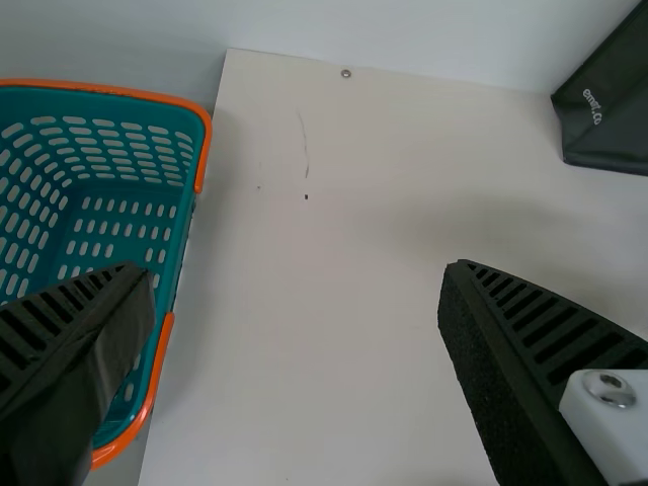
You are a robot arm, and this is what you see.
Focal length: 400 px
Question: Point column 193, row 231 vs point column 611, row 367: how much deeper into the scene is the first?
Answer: 37 cm farther.

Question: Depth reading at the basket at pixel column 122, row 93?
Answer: Its depth is about 45 cm.

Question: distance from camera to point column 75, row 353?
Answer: Looks like 8 cm.

